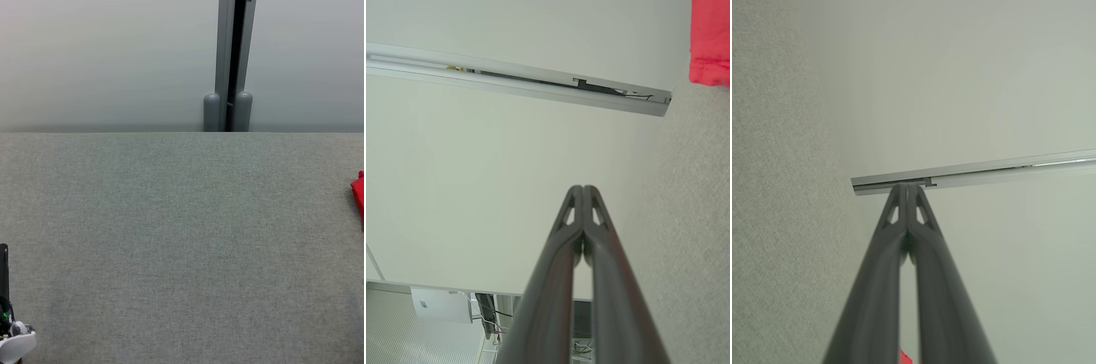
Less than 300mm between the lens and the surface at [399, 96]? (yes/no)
no

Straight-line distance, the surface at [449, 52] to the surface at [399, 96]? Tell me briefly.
About 203mm apart.

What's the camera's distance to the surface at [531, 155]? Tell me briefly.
Approximately 773mm.

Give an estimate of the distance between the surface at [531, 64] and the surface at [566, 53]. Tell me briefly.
93mm or so.

